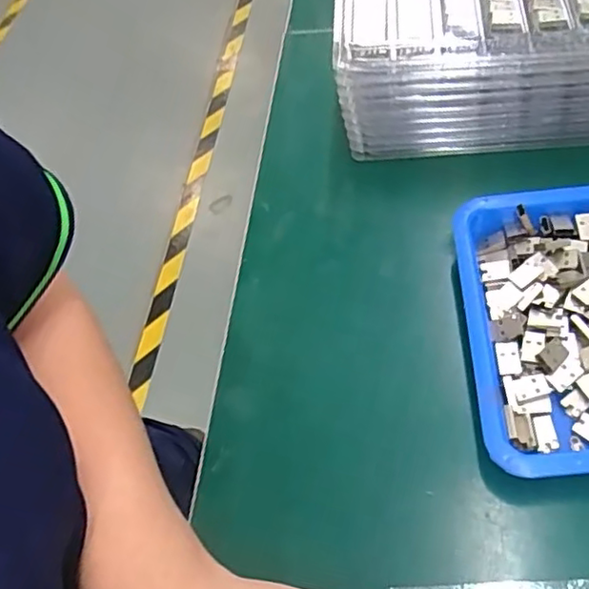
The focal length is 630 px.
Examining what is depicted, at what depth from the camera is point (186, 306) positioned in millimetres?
1471

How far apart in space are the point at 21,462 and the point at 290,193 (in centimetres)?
24.8

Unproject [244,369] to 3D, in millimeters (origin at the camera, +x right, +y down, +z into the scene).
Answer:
(-26, 43, 369)

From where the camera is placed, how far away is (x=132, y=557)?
278 millimetres

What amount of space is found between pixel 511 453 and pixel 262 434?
133 mm

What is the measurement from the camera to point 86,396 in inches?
13.20

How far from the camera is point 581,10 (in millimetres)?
373

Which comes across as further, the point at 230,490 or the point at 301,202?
the point at 301,202

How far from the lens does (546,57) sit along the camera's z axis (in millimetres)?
360

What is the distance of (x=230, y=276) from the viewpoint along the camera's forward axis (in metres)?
1.459

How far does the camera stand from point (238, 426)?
350mm

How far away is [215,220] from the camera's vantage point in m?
1.491

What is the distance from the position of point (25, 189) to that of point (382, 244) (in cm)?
19.4

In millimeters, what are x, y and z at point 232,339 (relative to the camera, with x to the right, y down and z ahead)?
(-33, 26, 380)

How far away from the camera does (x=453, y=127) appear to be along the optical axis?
415 mm

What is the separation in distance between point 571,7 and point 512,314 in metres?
0.208

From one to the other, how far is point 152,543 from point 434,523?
0.419 ft

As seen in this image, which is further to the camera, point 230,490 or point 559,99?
point 559,99

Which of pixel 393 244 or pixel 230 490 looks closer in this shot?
pixel 230 490

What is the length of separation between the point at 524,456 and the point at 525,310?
83mm

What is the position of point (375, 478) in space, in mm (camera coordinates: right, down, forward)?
(43, 94, 319)
